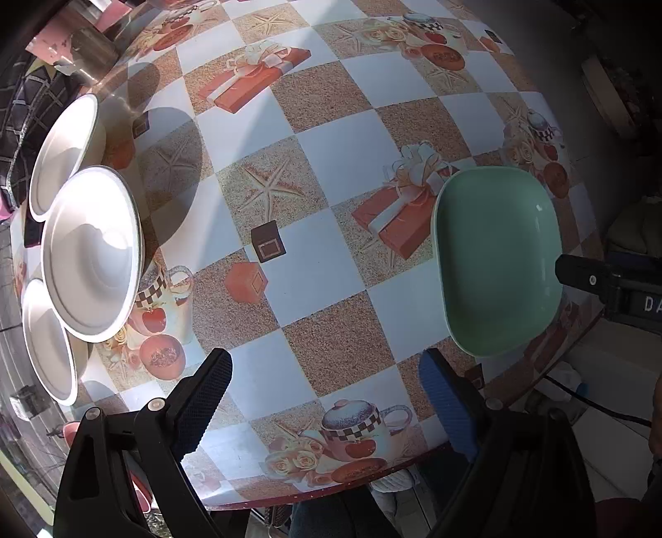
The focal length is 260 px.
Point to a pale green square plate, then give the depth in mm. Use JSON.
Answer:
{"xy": [497, 265], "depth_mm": 174}

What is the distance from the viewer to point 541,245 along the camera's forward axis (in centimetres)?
17.5

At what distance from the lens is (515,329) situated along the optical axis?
0.169m

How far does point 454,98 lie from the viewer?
0.530 feet

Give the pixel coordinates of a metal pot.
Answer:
[87, 54]

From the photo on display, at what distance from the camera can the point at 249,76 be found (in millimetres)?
155

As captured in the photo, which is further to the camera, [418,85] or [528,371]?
[528,371]

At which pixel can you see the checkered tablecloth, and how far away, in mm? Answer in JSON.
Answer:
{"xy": [332, 165], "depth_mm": 165}

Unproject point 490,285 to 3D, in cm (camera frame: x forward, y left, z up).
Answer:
(17.5, -13.3, -0.3)

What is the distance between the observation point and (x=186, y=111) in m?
0.156

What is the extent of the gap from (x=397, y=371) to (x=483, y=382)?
0.088m

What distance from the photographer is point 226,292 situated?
6.73 inches

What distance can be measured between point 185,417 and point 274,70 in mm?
238

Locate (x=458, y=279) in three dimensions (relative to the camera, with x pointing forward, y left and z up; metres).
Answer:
(0.173, -0.100, 0.002)

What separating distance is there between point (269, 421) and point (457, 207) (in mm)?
221

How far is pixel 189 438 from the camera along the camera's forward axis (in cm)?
6.5

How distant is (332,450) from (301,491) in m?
0.071

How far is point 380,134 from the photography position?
0.537 ft

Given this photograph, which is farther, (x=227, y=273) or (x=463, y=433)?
(x=227, y=273)
